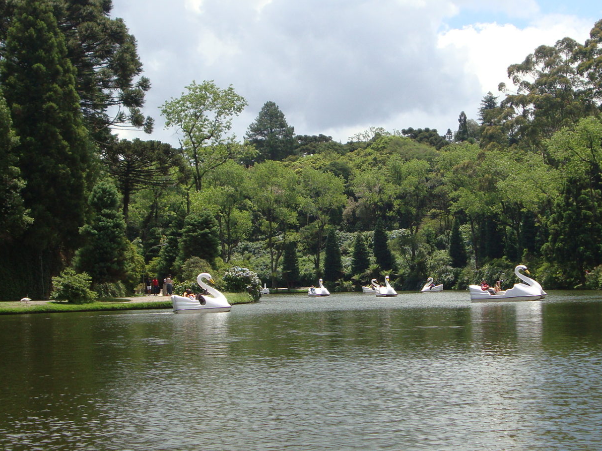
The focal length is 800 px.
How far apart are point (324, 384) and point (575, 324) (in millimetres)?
13301

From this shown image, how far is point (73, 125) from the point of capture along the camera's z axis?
5051 cm

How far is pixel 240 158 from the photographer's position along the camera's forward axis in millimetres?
73743

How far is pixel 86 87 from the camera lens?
59347mm

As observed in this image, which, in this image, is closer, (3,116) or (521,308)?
(521,308)

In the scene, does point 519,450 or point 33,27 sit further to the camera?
point 33,27

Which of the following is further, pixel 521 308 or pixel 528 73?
pixel 528 73

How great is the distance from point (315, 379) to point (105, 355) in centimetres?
709

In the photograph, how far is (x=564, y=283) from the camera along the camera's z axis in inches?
2541

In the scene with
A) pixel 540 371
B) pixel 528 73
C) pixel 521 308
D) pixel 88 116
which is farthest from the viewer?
pixel 528 73

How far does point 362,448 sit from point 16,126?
45.1 meters

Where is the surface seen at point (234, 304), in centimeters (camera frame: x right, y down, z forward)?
(-398, 483, 4937)

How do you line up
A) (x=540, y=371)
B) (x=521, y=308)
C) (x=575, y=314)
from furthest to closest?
(x=521, y=308), (x=575, y=314), (x=540, y=371)

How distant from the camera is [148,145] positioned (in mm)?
58524

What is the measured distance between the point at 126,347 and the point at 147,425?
1112 cm

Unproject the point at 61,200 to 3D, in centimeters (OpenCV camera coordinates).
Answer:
(-1439, -151, 4964)

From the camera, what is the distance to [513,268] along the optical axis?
7309 cm

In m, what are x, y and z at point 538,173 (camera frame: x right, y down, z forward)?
(20.55, -4.51, 68.19)

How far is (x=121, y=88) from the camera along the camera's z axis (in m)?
59.9

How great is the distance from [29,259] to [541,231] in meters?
44.4

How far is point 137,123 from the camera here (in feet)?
201

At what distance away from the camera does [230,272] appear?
177 feet

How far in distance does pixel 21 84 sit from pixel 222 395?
4100 centimetres
